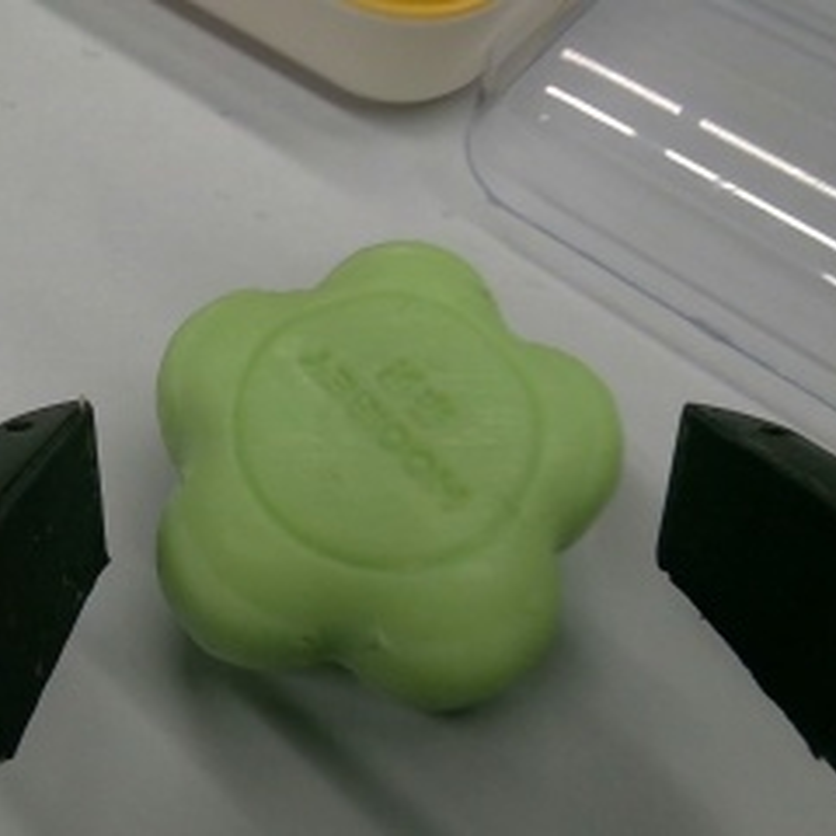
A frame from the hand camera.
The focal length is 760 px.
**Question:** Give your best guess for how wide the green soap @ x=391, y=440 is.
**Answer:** 58 millimeters.

